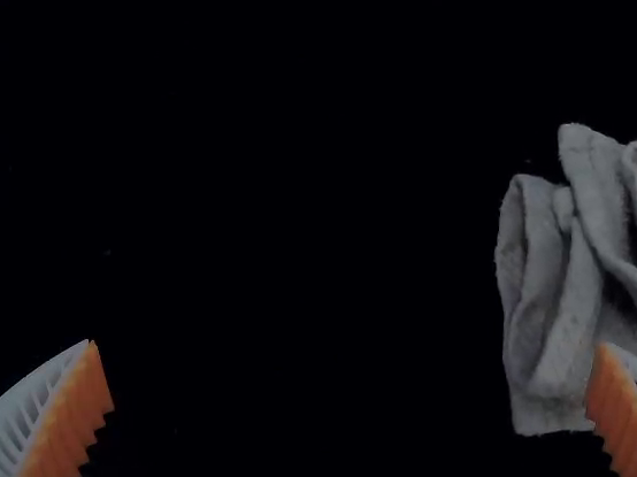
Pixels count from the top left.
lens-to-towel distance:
0.181 metres
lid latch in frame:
false
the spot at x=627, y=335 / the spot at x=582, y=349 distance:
0.018 metres
